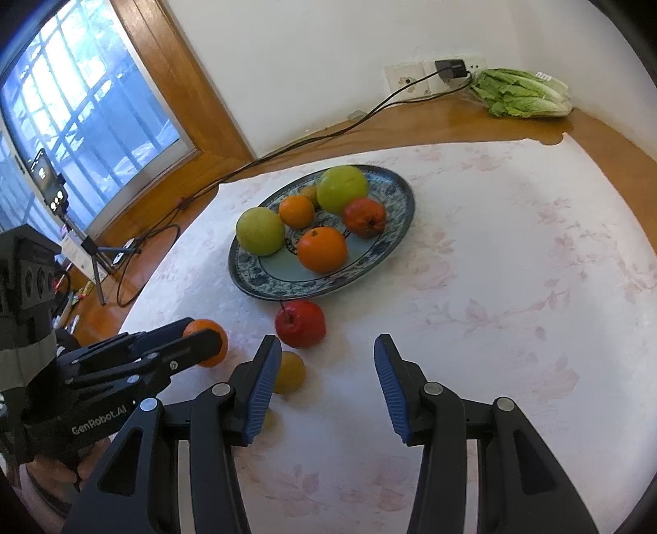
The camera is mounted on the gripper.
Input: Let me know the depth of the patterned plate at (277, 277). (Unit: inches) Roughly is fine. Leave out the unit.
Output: 8
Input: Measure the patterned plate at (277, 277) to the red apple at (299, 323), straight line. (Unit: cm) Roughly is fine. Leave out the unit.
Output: 7
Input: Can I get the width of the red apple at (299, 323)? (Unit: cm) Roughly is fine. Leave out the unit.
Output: 3
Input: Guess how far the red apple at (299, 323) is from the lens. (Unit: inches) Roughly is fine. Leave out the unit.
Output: 6
